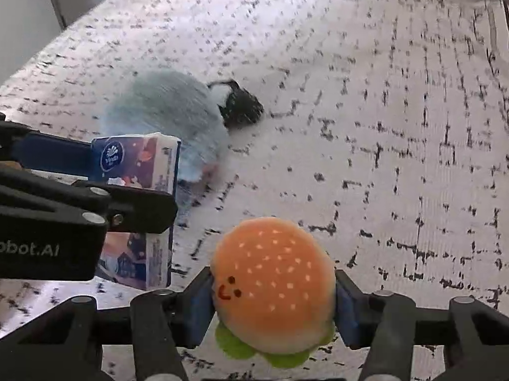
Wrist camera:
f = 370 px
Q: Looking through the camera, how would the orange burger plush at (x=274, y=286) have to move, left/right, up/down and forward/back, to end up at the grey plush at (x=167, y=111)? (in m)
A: 0.073 metres left / 0.084 metres up / 0.126 metres forward.
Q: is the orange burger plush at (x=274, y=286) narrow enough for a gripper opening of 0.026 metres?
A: No.
